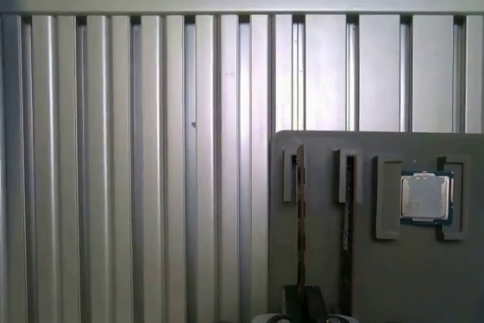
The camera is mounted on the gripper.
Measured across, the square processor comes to 0.03 meters.
